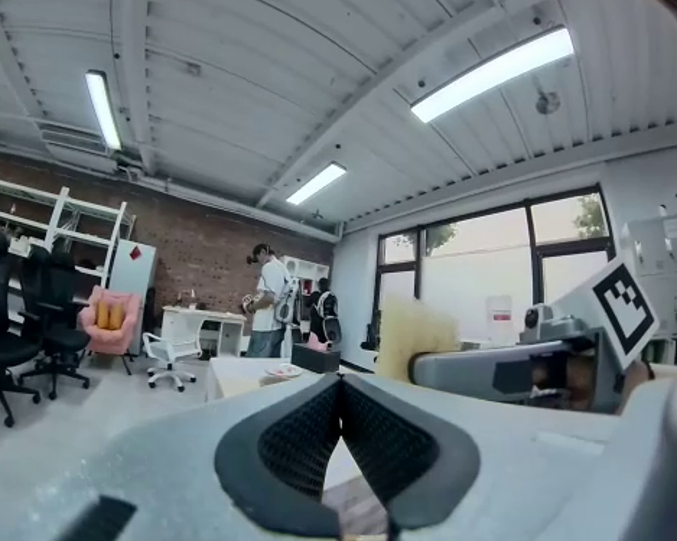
pixel (236, 205) or pixel (238, 139) farther away: Pixel (236, 205).
depth reading for pixel (397, 150): 7.7ft.
camera-to-pixel (542, 240) distance: 6.7ft.
more distant: pixel (238, 326) or pixel (469, 196): Pixel (238, 326).
estimated depth of pixel (257, 185): 11.1ft.
